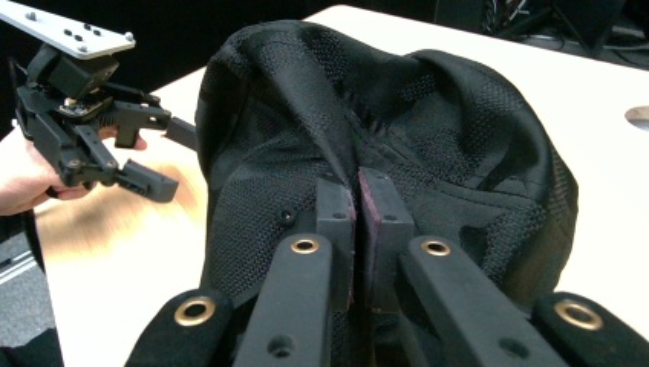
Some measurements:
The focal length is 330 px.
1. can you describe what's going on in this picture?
a gripper's jaws are in the foreground, up against a piece of black fabric that looks like a cap, over a light wooden table. on the left, a hand is holding another dark gripper with a white plate on top. the background is mostly dark, with some grey floor at the lower left.
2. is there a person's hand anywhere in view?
yes, part of a hand is visible at the left edge, holding a gripper device.
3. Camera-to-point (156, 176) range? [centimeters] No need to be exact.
25cm
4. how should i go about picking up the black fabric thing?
pinch a fold of the fabric firmly between the jaws and lift slowly, since it's soft and will change shape.
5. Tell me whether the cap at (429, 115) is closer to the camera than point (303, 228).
no
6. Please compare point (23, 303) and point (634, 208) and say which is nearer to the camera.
point (634, 208)
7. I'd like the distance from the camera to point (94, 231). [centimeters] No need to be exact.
33cm
